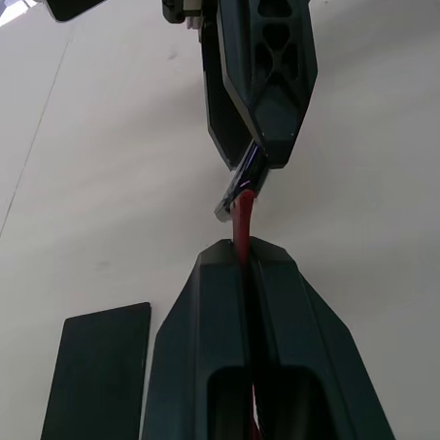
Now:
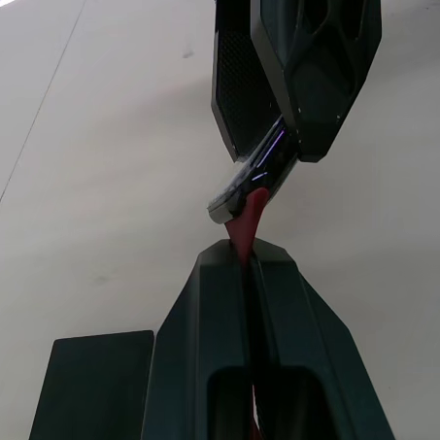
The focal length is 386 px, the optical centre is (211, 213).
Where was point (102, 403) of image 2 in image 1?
[108, 367]
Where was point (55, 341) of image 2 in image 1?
[66, 320]
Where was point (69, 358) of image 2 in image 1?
[78, 335]
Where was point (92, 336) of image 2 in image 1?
[97, 312]
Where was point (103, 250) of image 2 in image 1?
[104, 239]
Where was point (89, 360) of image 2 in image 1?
[96, 333]
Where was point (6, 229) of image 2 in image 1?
[17, 230]
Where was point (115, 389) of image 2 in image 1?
[118, 354]
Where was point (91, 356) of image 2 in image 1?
[97, 330]
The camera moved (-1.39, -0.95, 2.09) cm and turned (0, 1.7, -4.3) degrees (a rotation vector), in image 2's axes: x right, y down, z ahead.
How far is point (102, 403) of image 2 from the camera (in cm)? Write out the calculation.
Match in image 1: (108, 367)
Lens distortion: small
Corrected for the turn = (108, 367) rotated by (0, -1.7, 4.3) degrees = (84, 360)
Disparity in y = 360 - 403 = -43 px
Pixels from centre = 360 - 213 = 147 px
Depth = (focal length * move down - pixels from centre * move ahead) / disparity = (386 * (-0.95) - 147 * 2.09) / (-43) = (-366.7 - 307.23) / (-43) = -673.93 / (-43) = 15.7 cm
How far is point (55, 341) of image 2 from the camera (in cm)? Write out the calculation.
Match in image 1: (66, 320)
Lens distortion: small
Corrected for the turn = (66, 320) rotated by (0, -1.7, 4.3) degrees = (45, 310)
Disparity in y = 310 - 341 = -31 px
Pixels from centre = 310 - 213 = 97 px
Depth = (focal length * move down - pixels from centre * move ahead) / disparity = (386 * (-0.95) - 97 * 2.09) / (-31) = (-366.7 - 202.73) / (-31) = -569.43 / (-31) = 18.4 cm
